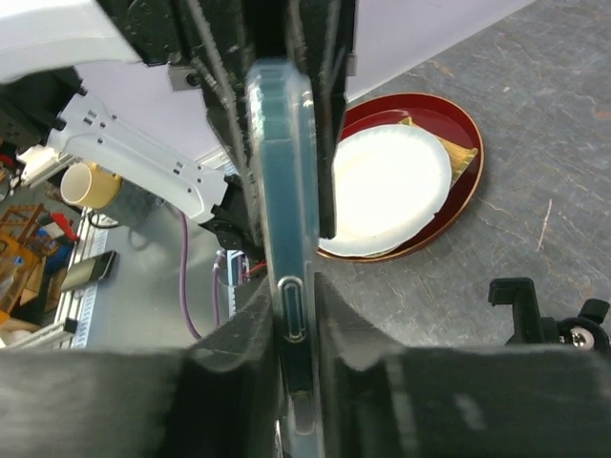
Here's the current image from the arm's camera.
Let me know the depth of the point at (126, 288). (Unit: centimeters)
73.6 centimeters.
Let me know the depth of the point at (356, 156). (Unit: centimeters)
55.0 centimeters.
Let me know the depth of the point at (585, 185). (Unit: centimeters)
42.6 centimeters.
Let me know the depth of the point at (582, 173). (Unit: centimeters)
43.4 centimeters.
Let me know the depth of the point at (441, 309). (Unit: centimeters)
43.6 centimeters.
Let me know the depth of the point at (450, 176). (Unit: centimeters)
44.1 centimeters.
